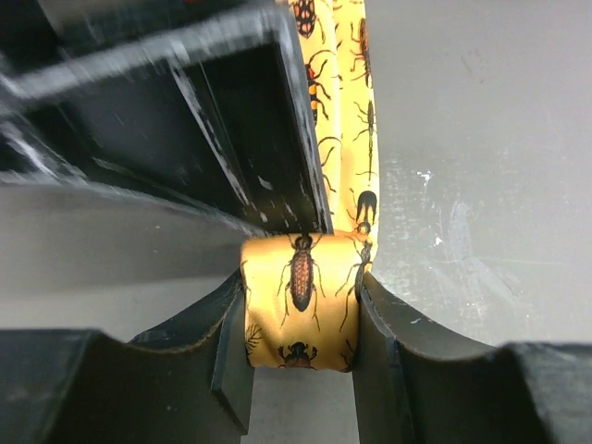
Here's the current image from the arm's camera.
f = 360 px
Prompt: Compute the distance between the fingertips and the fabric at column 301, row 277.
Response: 1.5 inches

